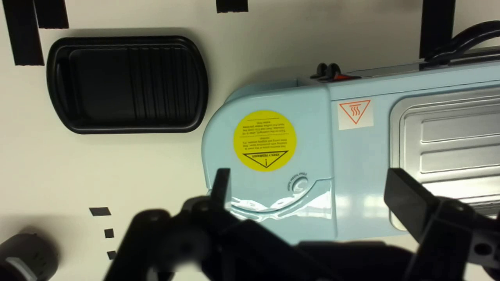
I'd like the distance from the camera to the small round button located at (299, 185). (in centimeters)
about 30.5 cm

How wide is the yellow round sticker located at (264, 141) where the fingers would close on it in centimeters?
about 6.5 cm

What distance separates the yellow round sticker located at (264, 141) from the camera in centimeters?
about 29.5 cm

